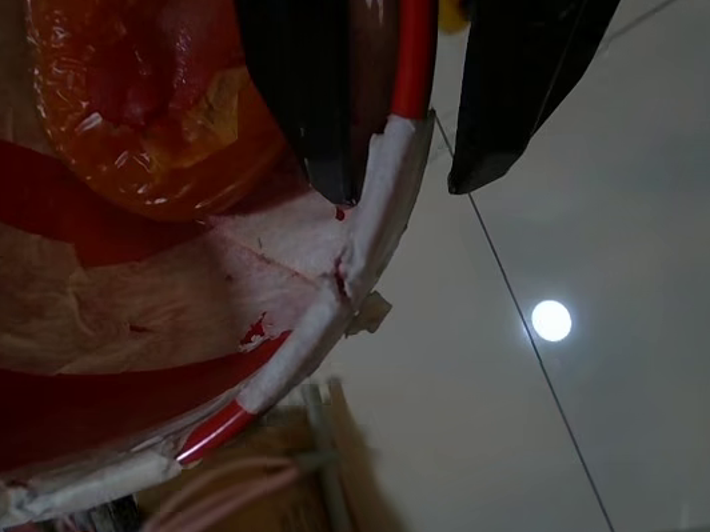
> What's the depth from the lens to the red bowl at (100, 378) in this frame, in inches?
I'd estimate 5.0 inches.
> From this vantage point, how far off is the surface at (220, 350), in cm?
Somewhere near 13.0 centimetres.
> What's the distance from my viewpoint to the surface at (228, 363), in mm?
126 millimetres, roughly.
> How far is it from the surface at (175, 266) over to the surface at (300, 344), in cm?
Approximately 7.3 centimetres.
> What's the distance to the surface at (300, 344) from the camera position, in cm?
Maybe 7.5 centimetres.
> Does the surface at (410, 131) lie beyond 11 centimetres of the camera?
No.
